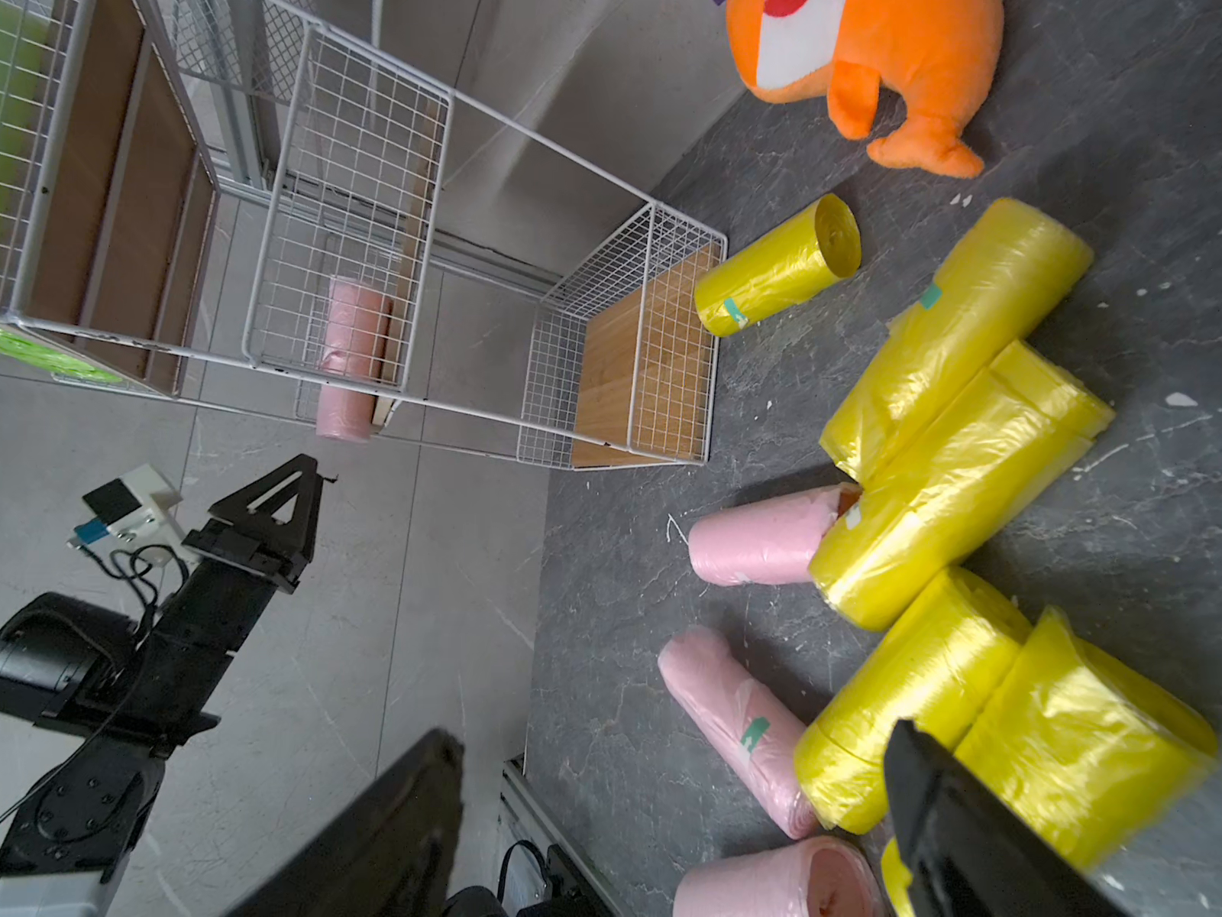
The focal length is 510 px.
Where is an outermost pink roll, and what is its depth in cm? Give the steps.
Location: (748, 727)
Edge pixels: (719, 754), (781, 703)
Size in the image = √((781 − 719)² + (754 − 703)²) = 80 px
True size ≈ 5.0 cm
Distance from the camera = focal length × true size / size in the image = 510 × 5.0 / 80 = 31.9 cm
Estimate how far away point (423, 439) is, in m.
0.762
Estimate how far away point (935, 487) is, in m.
0.232
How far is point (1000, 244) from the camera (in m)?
0.224
